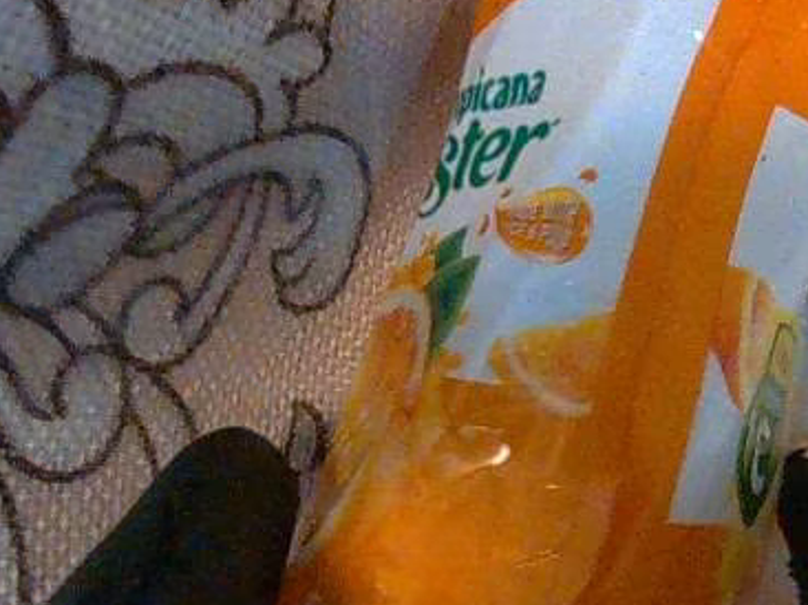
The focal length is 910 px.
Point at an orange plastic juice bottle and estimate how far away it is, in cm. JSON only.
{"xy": [597, 409], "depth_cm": 8.8}
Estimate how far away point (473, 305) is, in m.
0.095
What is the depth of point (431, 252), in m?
0.103
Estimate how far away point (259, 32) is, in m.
0.091
